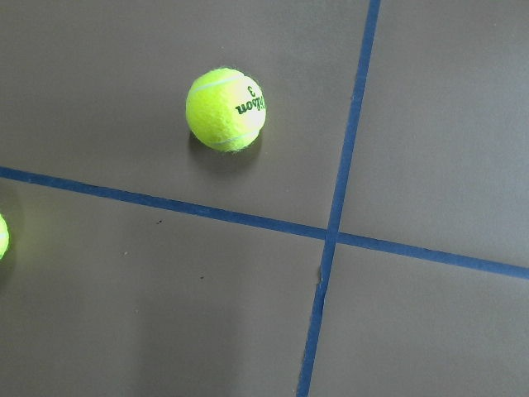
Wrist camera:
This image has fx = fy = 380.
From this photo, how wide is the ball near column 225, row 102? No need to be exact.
6 centimeters
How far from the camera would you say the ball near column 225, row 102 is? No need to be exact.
30 centimeters
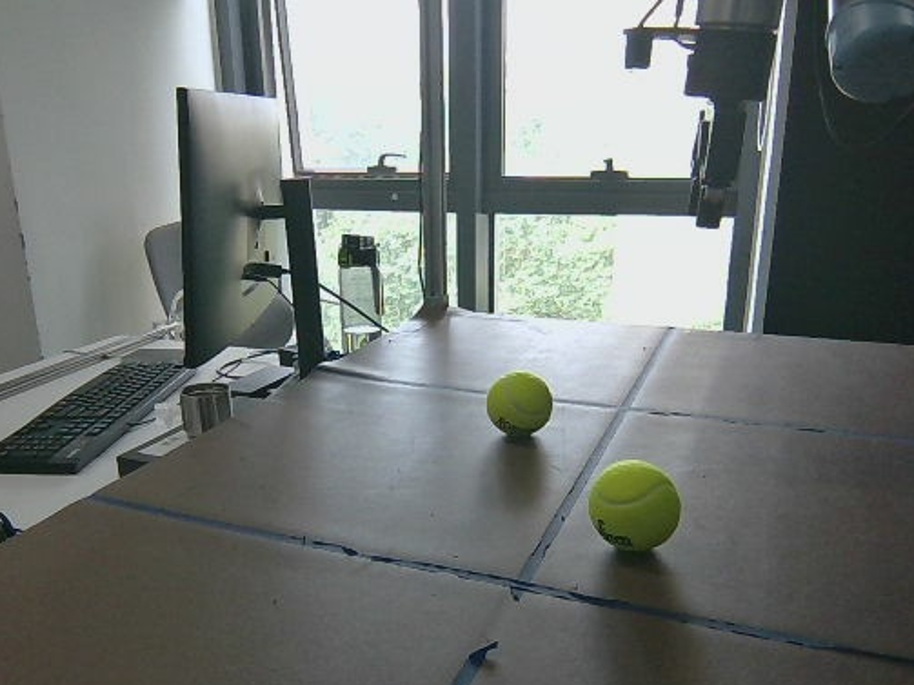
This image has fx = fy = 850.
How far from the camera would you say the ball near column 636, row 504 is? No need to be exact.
61 centimeters
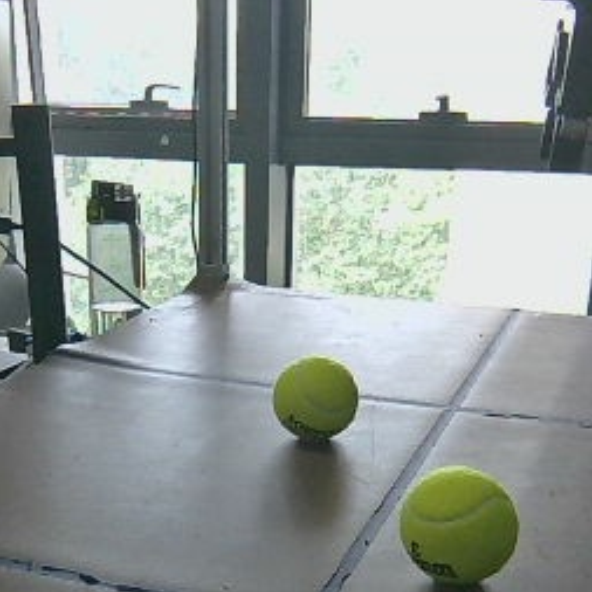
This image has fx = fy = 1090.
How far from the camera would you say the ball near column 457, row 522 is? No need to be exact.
60 centimeters
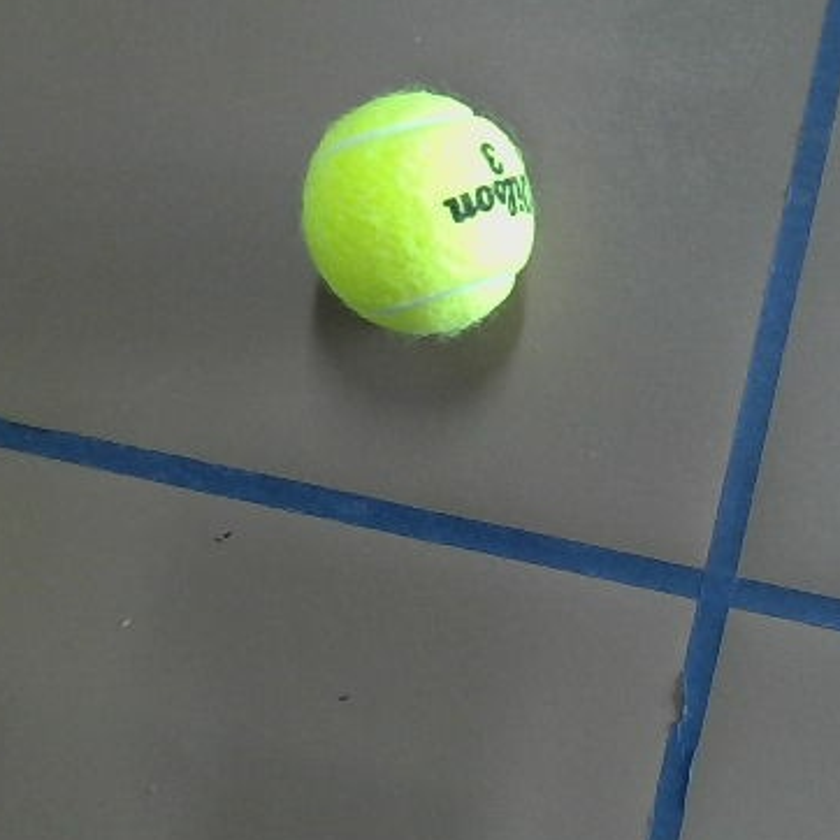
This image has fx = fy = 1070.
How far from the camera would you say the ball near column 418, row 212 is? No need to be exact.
29 centimeters
